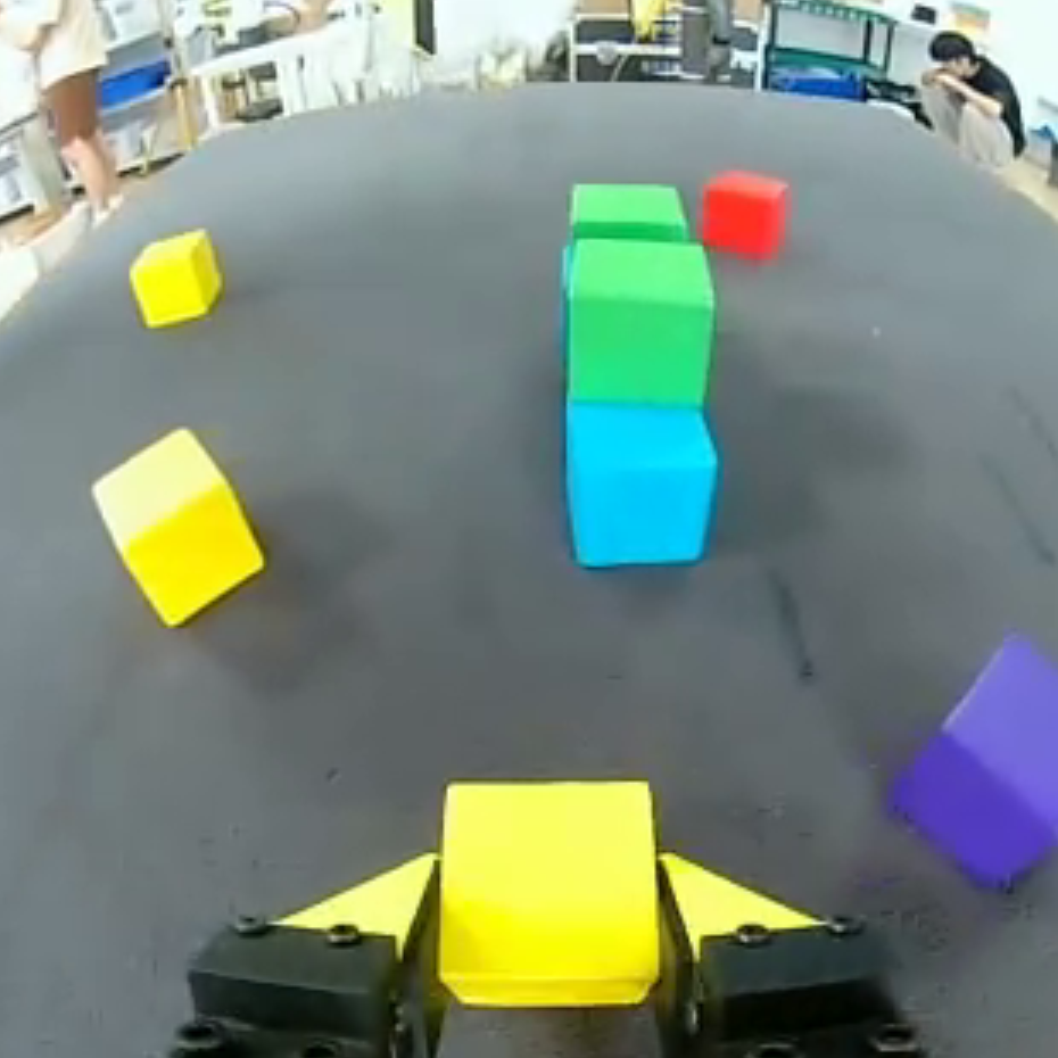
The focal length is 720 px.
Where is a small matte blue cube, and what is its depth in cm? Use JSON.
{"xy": [639, 459], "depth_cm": 14.9}
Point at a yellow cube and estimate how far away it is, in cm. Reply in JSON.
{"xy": [186, 540], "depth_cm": 14.9}
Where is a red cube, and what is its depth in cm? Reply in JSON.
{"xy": [745, 203], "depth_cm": 26.3}
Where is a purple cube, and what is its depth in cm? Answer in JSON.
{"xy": [998, 790], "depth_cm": 10.2}
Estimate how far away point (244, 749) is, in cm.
14.0
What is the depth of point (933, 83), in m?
2.64
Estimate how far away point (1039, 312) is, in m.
0.27
